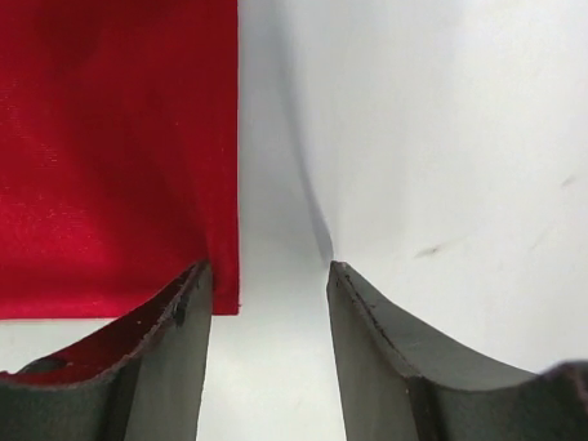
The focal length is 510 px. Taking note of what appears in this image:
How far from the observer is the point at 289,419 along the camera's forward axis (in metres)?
0.201

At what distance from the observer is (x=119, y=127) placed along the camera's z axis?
0.142 metres

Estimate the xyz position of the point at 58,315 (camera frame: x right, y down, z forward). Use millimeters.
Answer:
(-79, 32, 166)

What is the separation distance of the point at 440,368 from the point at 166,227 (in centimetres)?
10.6

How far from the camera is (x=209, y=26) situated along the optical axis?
13.4cm

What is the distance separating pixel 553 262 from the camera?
179 mm

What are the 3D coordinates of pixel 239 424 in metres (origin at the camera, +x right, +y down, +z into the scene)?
(-0.022, 0.081, 0.199)

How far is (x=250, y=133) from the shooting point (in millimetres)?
149

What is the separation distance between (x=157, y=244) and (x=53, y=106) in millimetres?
51

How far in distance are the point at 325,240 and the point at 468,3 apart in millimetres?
82

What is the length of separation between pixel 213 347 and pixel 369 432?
0.346 ft

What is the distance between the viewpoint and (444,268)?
0.178m

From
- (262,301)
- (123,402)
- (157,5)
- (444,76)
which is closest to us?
(123,402)

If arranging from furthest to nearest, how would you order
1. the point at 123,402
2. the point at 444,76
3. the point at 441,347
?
the point at 444,76 > the point at 441,347 > the point at 123,402

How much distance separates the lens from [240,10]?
5.24 inches

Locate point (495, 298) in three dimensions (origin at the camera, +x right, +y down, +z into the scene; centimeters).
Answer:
(7.3, 2.8, 18.4)

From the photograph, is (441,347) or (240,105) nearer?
(441,347)

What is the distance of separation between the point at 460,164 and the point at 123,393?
132 millimetres

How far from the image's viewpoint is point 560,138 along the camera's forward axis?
0.530ft

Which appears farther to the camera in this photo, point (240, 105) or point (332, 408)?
point (332, 408)

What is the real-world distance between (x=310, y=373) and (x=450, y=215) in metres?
0.078

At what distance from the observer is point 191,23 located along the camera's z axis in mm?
132
